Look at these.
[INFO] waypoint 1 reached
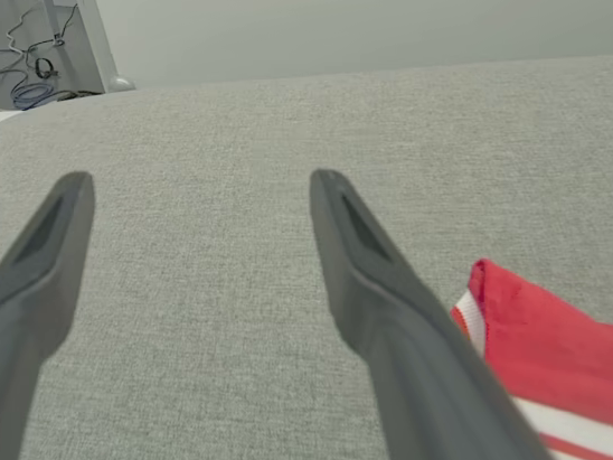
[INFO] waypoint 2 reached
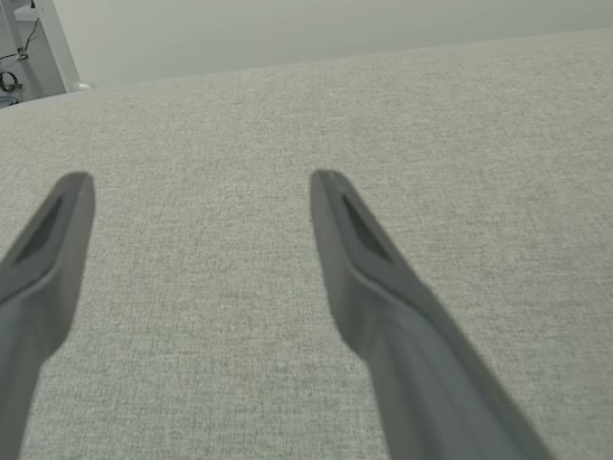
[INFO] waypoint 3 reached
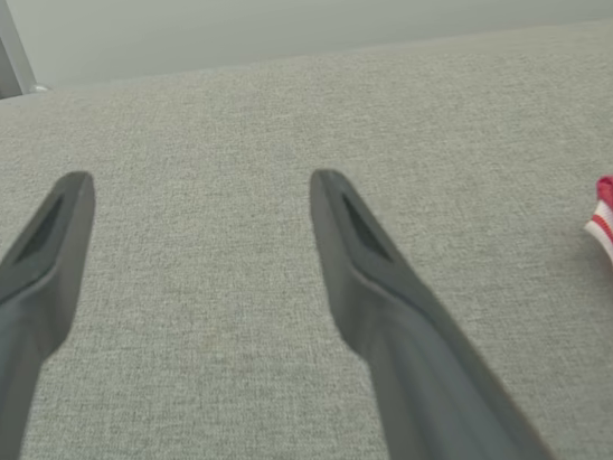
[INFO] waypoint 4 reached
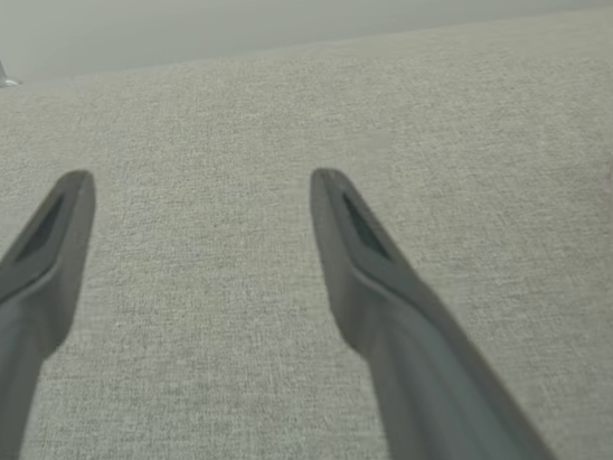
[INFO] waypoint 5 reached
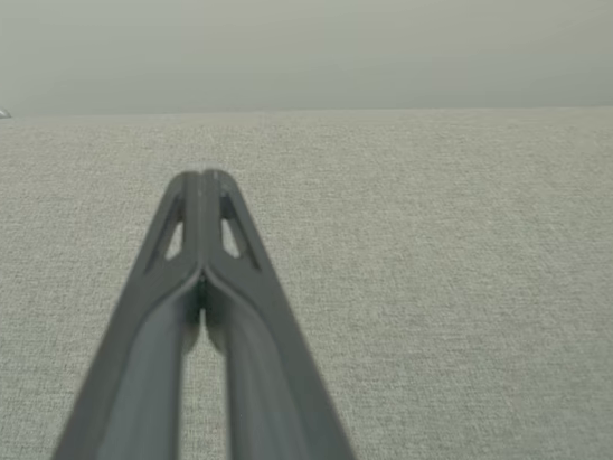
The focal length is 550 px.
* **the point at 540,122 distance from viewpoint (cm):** 49.0
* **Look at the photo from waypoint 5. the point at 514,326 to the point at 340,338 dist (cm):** 8.3
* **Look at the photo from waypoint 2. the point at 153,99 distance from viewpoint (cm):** 43.3
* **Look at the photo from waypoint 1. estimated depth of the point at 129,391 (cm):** 23.5
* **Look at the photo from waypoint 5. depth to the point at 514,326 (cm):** 29.5
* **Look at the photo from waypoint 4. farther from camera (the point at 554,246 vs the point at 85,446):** point at 554,246
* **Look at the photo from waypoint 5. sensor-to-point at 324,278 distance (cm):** 30.8
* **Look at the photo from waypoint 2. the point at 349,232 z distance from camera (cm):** 9.4
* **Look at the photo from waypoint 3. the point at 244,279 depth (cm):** 26.7
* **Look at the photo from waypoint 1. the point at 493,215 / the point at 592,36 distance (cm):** 44.7
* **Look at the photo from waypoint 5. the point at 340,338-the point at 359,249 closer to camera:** point at 340,338
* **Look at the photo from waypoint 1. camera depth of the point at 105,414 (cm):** 22.9
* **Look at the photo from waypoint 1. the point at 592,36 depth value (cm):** 63.3
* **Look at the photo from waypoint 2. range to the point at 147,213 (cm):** 31.2
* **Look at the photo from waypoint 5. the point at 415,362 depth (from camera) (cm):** 27.4
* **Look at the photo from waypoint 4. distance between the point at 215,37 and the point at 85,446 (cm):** 57.0
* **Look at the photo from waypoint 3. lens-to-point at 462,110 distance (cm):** 36.2
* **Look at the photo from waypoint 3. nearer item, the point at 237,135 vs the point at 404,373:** point at 404,373
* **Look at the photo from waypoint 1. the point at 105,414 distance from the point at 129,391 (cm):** 1.3
